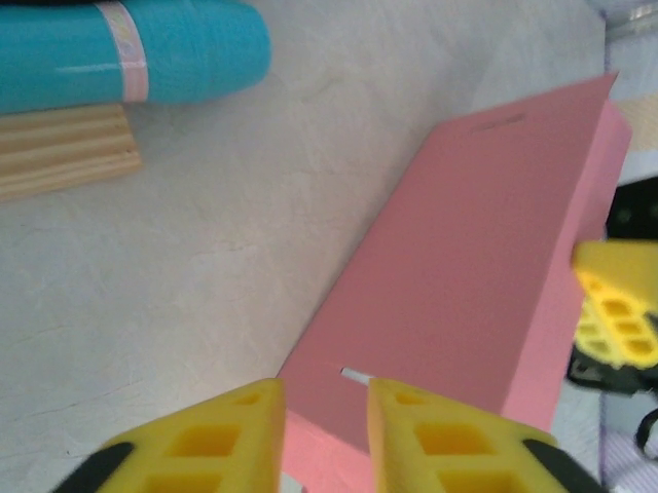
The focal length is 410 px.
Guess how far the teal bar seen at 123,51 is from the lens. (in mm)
150 mm.
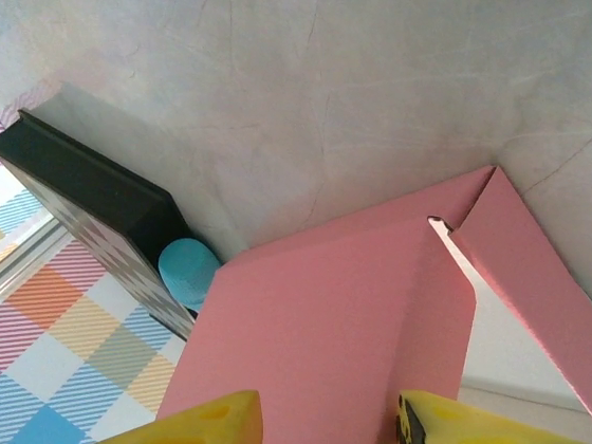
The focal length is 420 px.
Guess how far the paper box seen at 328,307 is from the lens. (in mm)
144 mm.
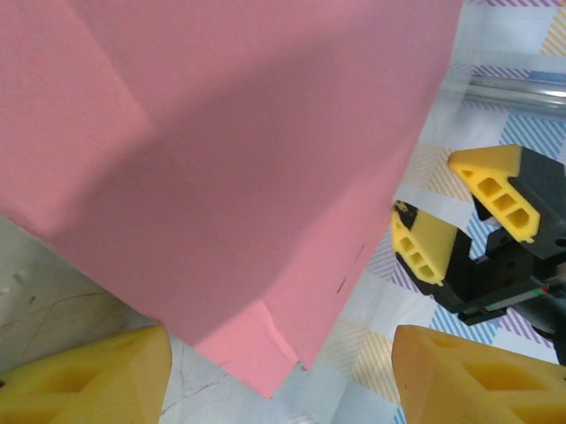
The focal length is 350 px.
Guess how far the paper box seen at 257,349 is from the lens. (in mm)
162 mm.
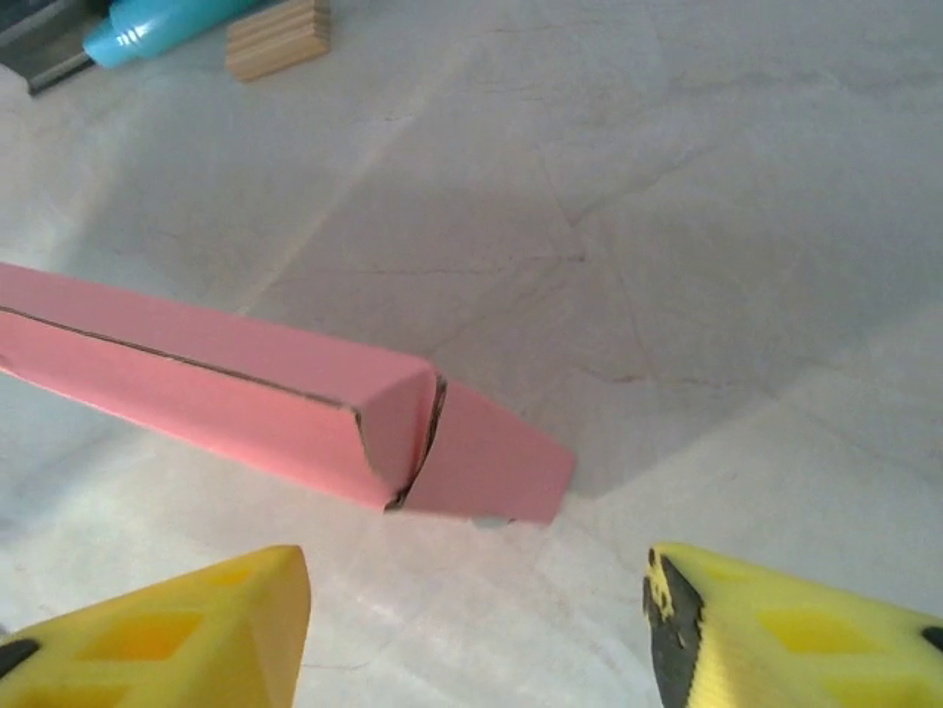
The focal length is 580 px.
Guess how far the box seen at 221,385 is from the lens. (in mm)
113 mm.
